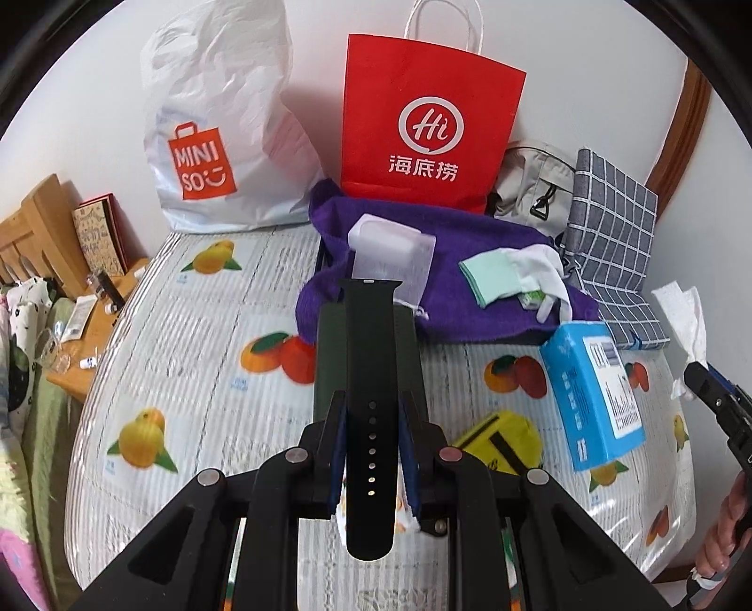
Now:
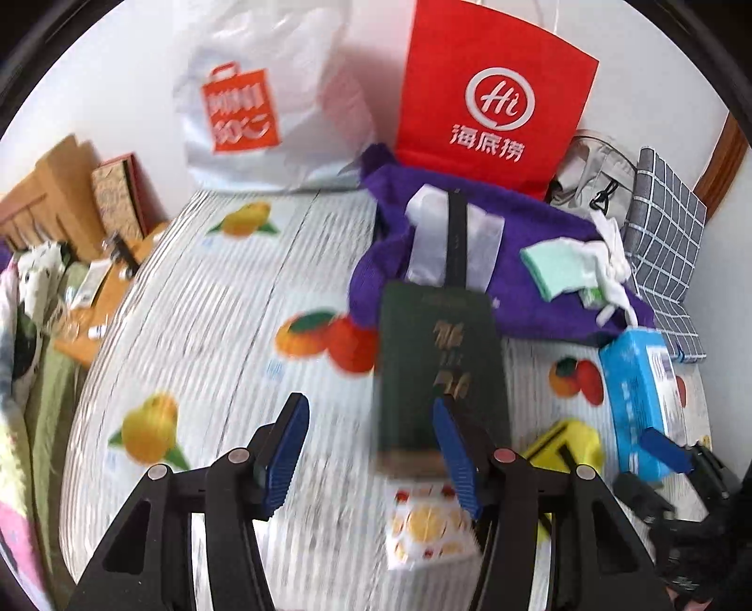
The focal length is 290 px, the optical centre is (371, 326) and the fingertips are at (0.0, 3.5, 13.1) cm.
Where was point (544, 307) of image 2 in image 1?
[479, 313]
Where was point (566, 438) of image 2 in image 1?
[498, 428]
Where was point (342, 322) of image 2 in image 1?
[294, 340]
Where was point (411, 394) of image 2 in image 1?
[352, 400]
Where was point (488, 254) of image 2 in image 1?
[420, 270]
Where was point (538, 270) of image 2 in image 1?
[474, 280]
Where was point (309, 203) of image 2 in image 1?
[267, 238]
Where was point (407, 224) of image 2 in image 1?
[346, 252]
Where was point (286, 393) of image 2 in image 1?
[250, 402]
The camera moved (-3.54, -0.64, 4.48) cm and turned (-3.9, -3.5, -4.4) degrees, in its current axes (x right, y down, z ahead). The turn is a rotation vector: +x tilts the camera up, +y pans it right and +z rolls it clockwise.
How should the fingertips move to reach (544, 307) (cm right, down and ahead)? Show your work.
Match in image 1: (479, 313)
Lens distortion: too large to triangulate
Depth by eye ≈ 25.8 cm
Right of the camera ≈ 17.6 cm
Down from the camera ≈ -1.9 cm
Offset = (right, down, depth) - fingertips = (17.6, -1.9, 25.8) - (0.0, 3.5, 13.1) = (17.6, -5.4, 12.7) cm
Between the fingers? no
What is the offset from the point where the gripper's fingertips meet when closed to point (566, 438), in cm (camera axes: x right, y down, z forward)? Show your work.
Match in image 1: (498, 428)
Lens distortion: too large to triangulate
Depth by eye ≈ 17.4 cm
Right of the camera ≈ 15.0 cm
Down from the camera ≈ 8.7 cm
Offset = (right, down, depth) - fingertips = (15.0, 8.7, 17.4) - (0.0, 3.5, 13.1) = (15.0, 5.2, 4.3) cm
Between the fingers? no
